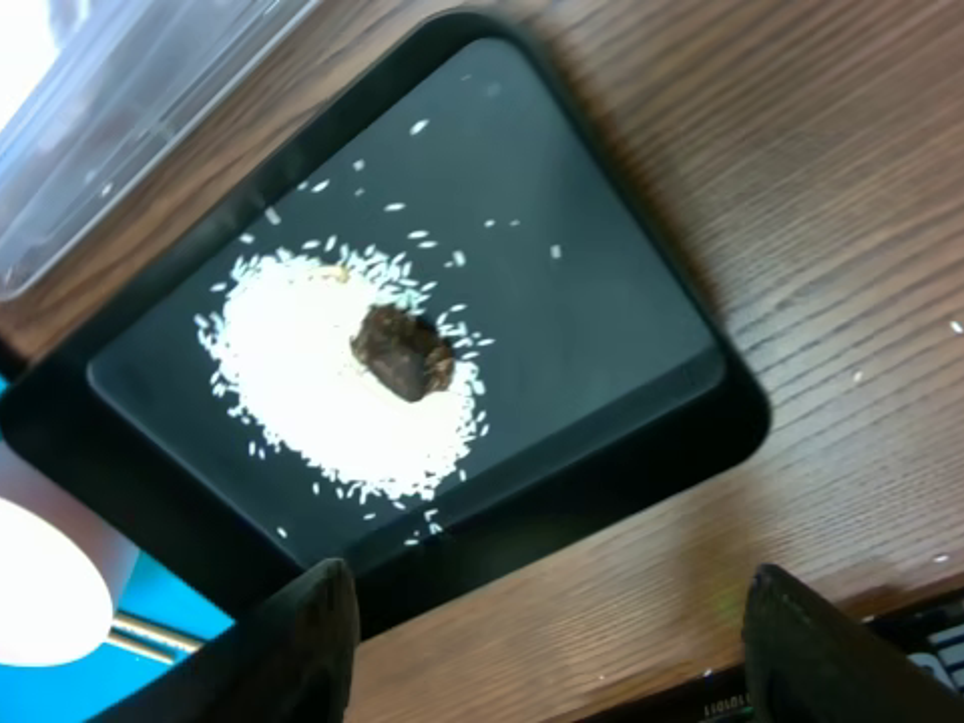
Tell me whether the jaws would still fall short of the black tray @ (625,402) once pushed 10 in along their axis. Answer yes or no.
No.
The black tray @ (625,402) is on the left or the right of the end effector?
Right.
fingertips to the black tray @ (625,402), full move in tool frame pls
Right: 1.3 in, down: 2.5 in and forward: 7.1 in.
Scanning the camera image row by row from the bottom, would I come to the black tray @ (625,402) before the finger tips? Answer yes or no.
No.
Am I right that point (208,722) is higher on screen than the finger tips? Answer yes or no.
No.
